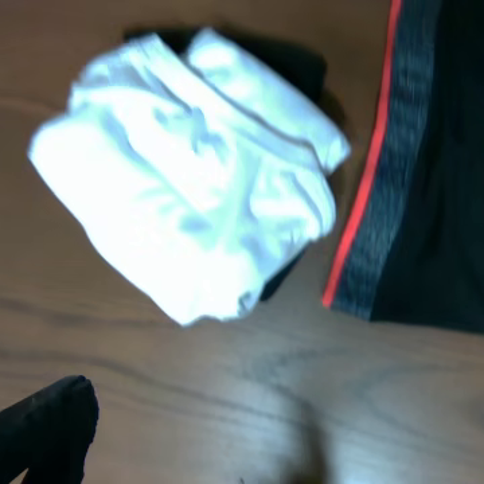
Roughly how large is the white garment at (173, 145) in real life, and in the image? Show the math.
Physical size: about 22.1 cm
Endpoints: (90, 64), (288, 259)
Size in the image = sqrt((288 - 90)^2 + (259 - 64)^2) = 278 px
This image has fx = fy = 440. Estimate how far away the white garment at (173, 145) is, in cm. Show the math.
Depth = focal length * physical size / size in the image = 440 * 22.1 / 278 = 35.0 cm
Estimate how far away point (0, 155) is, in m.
0.424
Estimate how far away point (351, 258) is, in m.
0.402
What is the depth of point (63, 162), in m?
0.321
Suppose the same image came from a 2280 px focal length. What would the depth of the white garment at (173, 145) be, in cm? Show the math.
Depth = focal length * physical size / size in the image = 2280 * 22.1 / 278 = 181.3 cm
